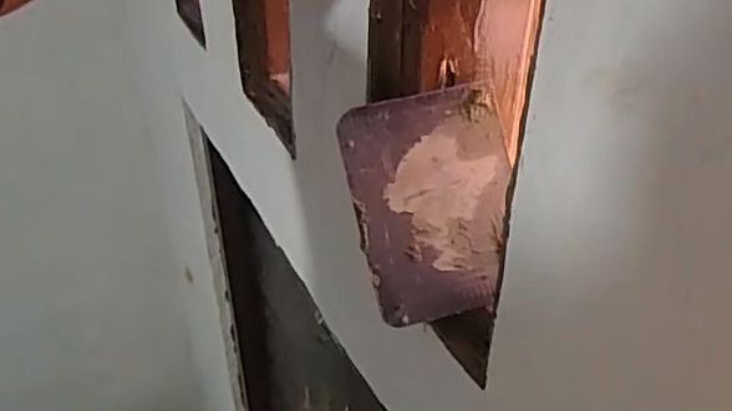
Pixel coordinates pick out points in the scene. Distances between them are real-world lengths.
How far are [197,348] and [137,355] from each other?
0.557ft

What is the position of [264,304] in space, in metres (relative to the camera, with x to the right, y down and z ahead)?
(-0.202, 0.197, 1.391)

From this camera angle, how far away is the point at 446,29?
443 millimetres

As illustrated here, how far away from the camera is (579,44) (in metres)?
0.283

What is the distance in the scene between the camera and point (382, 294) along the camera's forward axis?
446 mm

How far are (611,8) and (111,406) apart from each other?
2037mm

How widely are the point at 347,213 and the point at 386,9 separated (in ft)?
0.756

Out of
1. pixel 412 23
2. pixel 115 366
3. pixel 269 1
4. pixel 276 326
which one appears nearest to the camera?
pixel 412 23

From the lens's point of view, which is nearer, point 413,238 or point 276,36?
point 413,238

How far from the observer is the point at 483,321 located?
44.7cm

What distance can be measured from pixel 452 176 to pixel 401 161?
36mm

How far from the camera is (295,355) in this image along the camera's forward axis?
54.85 inches

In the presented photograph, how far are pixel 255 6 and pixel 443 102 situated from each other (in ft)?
1.068

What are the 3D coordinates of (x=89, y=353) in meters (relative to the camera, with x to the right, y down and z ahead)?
(-0.777, 0.414, 1.956)

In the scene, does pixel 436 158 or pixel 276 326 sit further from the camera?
pixel 276 326

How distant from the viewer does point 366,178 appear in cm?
45.2

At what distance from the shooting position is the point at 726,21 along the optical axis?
22.1cm

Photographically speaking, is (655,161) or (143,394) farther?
(143,394)

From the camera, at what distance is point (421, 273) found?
1.478ft

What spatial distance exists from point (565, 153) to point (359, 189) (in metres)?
0.171

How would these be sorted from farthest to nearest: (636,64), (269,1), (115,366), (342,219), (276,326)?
(115,366)
(276,326)
(269,1)
(342,219)
(636,64)

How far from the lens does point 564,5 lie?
0.930ft

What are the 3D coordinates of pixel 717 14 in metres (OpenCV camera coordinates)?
(0.112, -0.061, 0.223)
